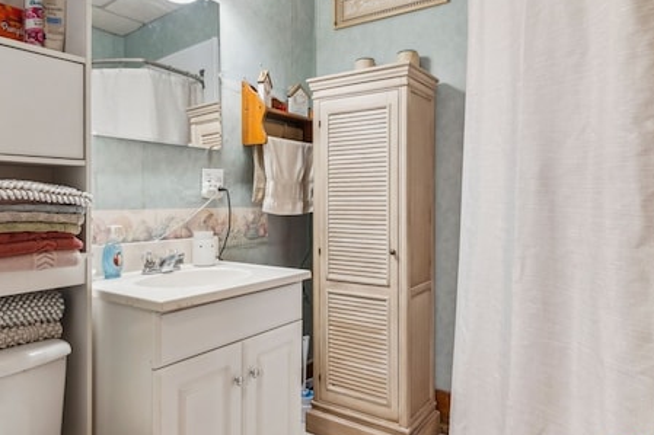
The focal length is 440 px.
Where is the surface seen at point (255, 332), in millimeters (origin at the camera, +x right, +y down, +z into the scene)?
(-249, 391, 1513)

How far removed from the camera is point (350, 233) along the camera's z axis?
2175mm

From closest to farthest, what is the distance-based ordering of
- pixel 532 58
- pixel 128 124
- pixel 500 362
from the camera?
pixel 532 58
pixel 500 362
pixel 128 124

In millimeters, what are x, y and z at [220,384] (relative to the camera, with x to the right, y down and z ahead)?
(-336, 521, 1380)

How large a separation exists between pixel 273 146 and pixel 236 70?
0.43 metres

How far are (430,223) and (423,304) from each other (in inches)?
16.2

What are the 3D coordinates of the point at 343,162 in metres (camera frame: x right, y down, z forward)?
(0.07, -0.28, 2.18)

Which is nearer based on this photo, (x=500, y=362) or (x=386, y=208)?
(x=500, y=362)

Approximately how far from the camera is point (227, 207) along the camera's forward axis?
7.08 ft

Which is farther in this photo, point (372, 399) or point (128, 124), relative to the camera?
point (372, 399)

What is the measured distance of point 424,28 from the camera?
2.39m

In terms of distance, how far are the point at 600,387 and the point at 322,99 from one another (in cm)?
165

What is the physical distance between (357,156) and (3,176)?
4.74 feet

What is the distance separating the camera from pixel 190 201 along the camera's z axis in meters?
1.94

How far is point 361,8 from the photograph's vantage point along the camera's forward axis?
8.39 feet

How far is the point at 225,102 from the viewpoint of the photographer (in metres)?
2.14

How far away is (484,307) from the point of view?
4.70 ft

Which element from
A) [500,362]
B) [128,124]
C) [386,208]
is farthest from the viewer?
[386,208]

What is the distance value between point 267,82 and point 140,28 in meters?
0.72

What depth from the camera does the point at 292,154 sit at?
2.40 meters

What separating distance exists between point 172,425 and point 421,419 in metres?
1.35

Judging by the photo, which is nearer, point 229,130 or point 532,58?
point 532,58

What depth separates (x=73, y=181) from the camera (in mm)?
1204
